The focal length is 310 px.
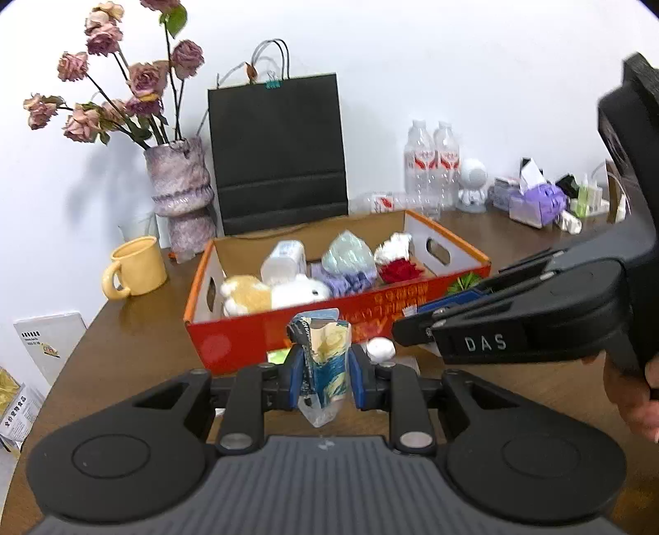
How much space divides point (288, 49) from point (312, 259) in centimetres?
47.8

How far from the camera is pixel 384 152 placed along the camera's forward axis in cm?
68.6

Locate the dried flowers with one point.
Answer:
(123,82)

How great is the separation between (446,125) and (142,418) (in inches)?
30.28

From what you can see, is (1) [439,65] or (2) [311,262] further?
(1) [439,65]

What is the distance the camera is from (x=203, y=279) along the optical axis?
35.3cm

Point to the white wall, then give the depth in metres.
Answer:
(453, 61), 0.591 metres

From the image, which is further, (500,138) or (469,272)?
(500,138)

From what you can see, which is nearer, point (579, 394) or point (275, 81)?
point (579, 394)

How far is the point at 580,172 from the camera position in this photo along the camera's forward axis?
2.566 ft

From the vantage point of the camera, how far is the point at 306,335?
0.134 metres

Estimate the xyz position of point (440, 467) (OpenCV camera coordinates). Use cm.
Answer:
(2.3, 3.9, 5.1)

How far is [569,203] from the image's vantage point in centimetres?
70.7

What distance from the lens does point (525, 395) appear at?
0.749 ft

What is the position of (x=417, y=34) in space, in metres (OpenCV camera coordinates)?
(0.217, -0.583, 0.550)

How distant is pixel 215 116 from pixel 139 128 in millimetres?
159

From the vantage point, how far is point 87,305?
0.725 meters

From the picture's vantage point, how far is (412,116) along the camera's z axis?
65.1cm

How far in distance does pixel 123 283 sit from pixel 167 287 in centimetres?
8.7
